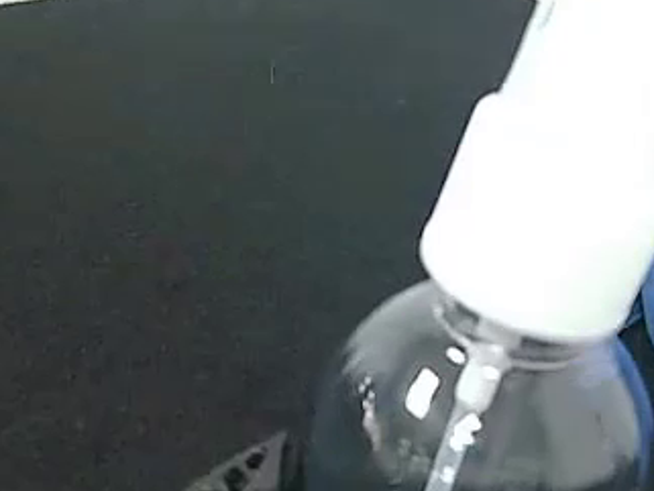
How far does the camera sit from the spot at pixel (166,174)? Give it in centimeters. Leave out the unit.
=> 28.9
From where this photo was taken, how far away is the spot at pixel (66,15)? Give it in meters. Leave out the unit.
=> 0.365
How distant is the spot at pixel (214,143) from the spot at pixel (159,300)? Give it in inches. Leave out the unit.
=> 3.1
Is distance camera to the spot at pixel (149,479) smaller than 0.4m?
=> yes
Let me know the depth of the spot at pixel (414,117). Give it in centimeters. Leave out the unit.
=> 32.4
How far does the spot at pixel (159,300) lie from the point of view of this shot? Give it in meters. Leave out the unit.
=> 0.241
